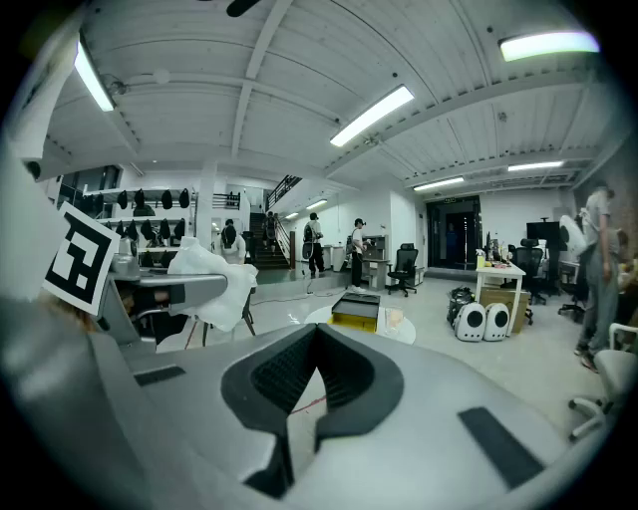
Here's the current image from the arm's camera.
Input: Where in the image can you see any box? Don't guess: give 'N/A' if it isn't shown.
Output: (357,310)
